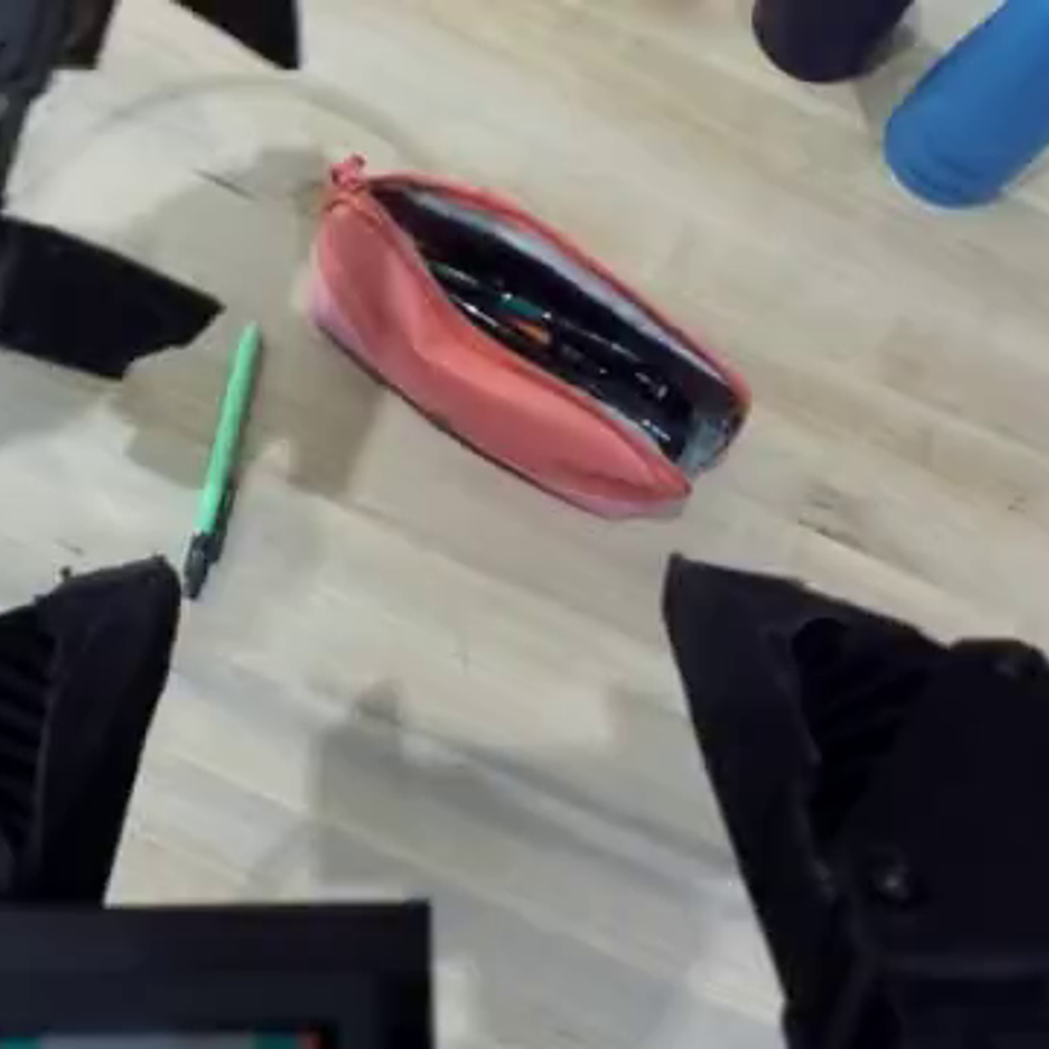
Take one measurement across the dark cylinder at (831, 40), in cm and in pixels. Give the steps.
Real size ≈ 6.6 cm
Opposite edges: (759, 40), (884, 40)
Size in the image = 884 − 759 = 125 px
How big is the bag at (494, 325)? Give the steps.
Real size ≈ 21.4 cm
Opposite edges: (331, 197), (690, 479)
Size in the image = √((690 − 331)² + (479 − 197)²) = 457 px
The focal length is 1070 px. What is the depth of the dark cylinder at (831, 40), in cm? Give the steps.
Depth = focal length × real size / size in the image = 1070 × 6.6 / 125 = 56.5 cm
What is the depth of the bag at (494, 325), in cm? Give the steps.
Depth = focal length × real size / size in the image = 1070 × 21.4 / 457 = 50.1 cm
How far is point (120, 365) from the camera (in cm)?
38.0
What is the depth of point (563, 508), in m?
0.556
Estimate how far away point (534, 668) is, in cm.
54.0
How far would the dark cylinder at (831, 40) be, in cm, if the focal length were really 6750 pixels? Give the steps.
Depth = focal length × real size / size in the image = 6750 × 6.6 / 125 = 356.4 cm
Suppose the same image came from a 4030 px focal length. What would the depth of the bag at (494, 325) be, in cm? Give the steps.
Depth = focal length × real size / size in the image = 4030 × 21.4 / 457 = 188.7 cm
